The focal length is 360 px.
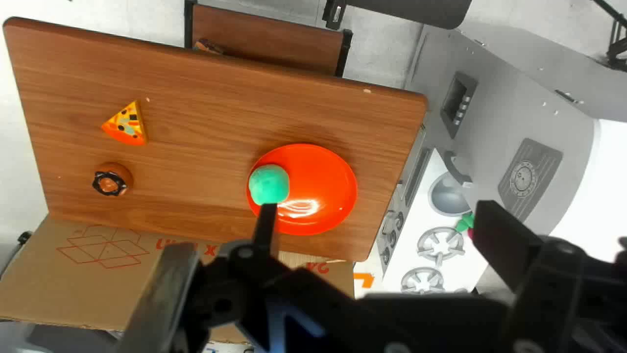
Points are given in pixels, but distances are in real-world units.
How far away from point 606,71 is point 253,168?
705 mm

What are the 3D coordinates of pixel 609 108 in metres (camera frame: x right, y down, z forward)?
(0.385, -0.091, 0.471)

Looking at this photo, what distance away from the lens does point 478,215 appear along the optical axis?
15.9 cm

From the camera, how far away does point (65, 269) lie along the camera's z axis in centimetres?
59.7

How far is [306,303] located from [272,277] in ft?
0.054

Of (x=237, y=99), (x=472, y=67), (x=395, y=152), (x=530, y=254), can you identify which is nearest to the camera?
(x=530, y=254)

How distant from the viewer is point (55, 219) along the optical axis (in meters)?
0.652

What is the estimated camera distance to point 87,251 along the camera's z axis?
2.051ft

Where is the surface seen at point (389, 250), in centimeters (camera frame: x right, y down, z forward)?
(21.2, 20.6, 102.5)

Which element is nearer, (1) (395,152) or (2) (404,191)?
(1) (395,152)

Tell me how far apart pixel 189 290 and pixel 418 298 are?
62 millimetres

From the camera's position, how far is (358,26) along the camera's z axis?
1126 millimetres

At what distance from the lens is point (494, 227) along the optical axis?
0.475ft

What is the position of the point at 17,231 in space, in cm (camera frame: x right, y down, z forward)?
(-135.3, 24.3, 163.4)

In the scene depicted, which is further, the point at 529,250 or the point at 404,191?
the point at 404,191

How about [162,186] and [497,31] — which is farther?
[497,31]

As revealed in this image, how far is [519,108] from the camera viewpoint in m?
0.568

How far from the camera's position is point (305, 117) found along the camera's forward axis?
0.529m

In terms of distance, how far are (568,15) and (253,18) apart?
37.92 inches

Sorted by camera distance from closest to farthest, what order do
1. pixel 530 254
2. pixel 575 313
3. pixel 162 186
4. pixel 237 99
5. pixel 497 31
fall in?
pixel 575 313, pixel 530 254, pixel 237 99, pixel 162 186, pixel 497 31

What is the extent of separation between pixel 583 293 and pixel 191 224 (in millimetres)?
629

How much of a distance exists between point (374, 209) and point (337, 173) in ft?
0.337

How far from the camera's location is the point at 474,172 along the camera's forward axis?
66.3 centimetres
